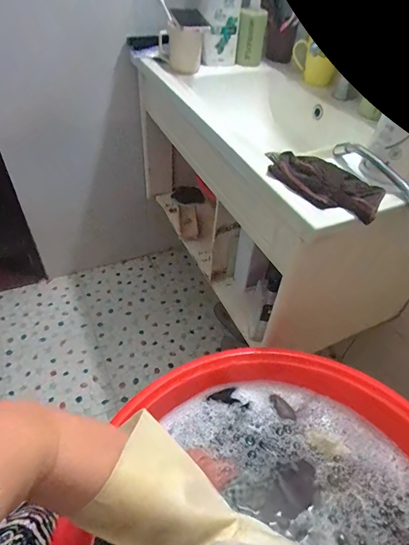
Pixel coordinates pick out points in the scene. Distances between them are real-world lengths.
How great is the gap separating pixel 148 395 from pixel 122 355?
2.445ft

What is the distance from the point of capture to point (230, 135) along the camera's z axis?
104.5cm

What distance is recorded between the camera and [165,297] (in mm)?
1389

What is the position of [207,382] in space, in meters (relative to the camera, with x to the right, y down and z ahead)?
(0.005, 0.173, 0.563)

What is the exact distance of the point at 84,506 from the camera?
29.0cm

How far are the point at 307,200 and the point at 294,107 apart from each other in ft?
1.86

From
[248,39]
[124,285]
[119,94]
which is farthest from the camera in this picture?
[124,285]

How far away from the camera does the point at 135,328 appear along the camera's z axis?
4.231 feet

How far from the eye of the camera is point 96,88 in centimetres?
104.8

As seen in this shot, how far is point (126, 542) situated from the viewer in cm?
31.9

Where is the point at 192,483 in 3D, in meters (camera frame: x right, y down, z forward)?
(-0.012, 0.202, 0.344)

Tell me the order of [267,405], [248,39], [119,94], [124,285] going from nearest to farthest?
[267,405] < [248,39] < [119,94] < [124,285]

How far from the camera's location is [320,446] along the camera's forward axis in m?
0.53

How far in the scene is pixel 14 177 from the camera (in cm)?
119.1

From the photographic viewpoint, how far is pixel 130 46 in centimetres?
96.7

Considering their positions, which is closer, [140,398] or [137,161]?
[140,398]

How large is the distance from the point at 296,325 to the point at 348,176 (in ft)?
1.09

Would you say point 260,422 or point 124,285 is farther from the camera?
point 124,285

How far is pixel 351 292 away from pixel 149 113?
0.79 metres

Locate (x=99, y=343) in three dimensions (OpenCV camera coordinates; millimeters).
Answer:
(-362, 246, 1241)

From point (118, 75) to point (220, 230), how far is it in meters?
0.56

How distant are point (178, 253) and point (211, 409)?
3.490 feet

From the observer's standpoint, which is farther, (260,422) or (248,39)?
(248,39)
